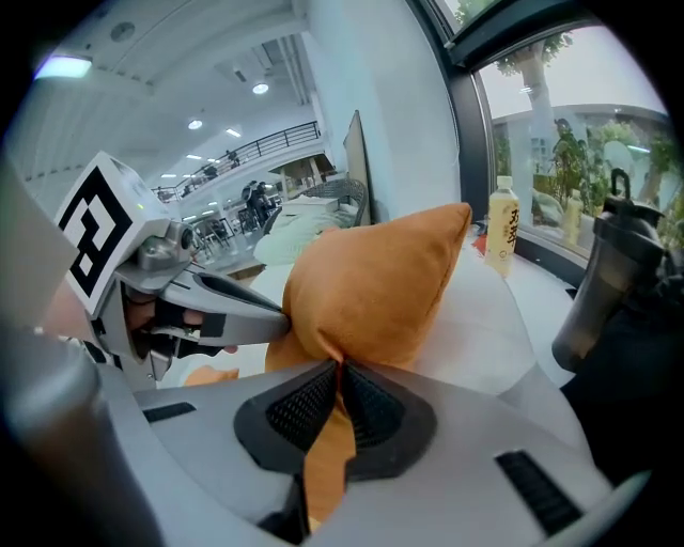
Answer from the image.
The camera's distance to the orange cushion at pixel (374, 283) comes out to 10.6 cm.
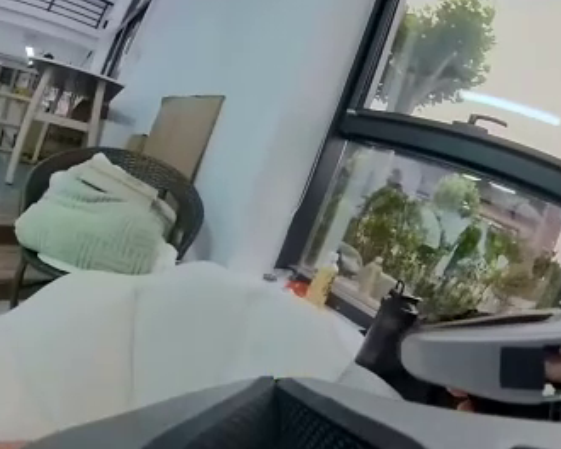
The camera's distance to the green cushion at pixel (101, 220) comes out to 53.1 cm.
